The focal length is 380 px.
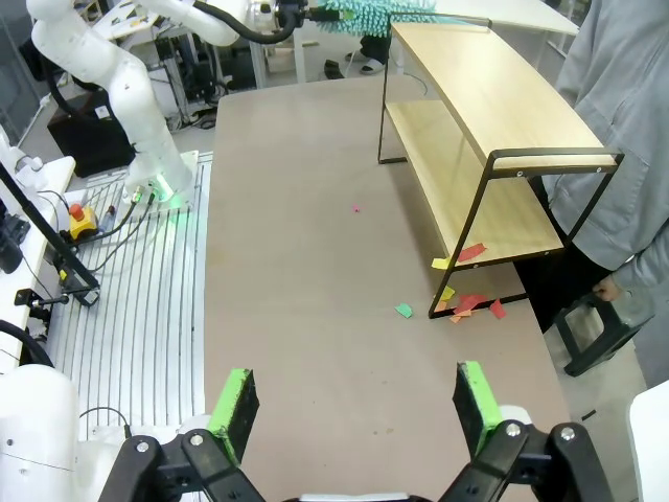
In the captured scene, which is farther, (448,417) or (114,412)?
(114,412)

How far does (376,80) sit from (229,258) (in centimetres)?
73.2

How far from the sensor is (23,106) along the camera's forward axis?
8.637 feet

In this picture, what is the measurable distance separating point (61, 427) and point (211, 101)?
2.376 meters

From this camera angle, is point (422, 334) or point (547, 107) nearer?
point (547, 107)

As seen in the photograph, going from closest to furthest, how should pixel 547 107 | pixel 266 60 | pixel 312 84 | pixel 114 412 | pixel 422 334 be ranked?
pixel 547 107 → pixel 422 334 → pixel 114 412 → pixel 312 84 → pixel 266 60

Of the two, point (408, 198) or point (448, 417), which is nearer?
point (448, 417)

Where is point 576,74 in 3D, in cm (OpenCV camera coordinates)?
(51.7, -39.4, 61.3)

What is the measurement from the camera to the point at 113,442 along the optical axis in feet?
2.014

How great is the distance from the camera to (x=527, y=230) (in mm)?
535

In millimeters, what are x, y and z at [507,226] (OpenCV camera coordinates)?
(270, -52, 540)

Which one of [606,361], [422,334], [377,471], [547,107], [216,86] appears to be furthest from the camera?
[216,86]

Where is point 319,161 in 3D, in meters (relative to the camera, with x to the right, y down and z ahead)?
(-0.033, -0.229, 0.855)

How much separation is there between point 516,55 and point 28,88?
14.403ft

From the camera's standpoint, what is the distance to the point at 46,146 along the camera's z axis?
2463 mm

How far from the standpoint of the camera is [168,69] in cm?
205.0

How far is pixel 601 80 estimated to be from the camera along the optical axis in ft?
1.701

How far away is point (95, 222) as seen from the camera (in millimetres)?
941

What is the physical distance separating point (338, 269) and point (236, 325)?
211 millimetres

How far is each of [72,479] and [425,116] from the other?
826mm

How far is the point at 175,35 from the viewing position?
1.810 metres

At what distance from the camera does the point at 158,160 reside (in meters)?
0.906

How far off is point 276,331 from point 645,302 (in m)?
1.385
